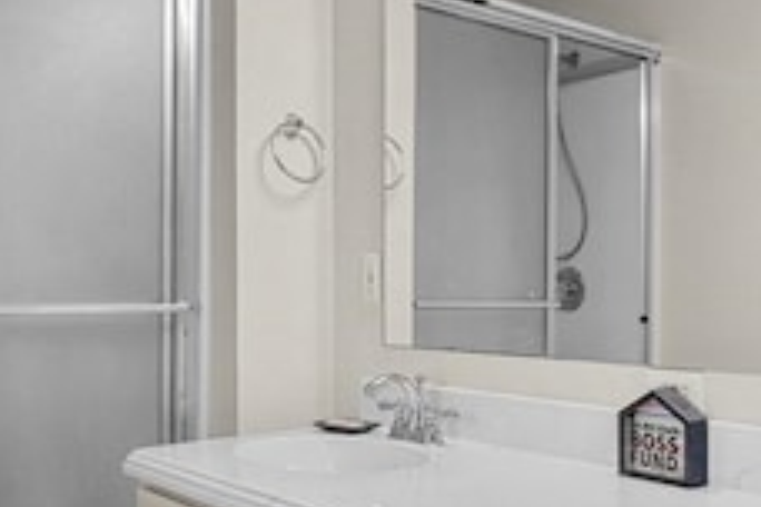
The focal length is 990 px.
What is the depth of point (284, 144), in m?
2.309
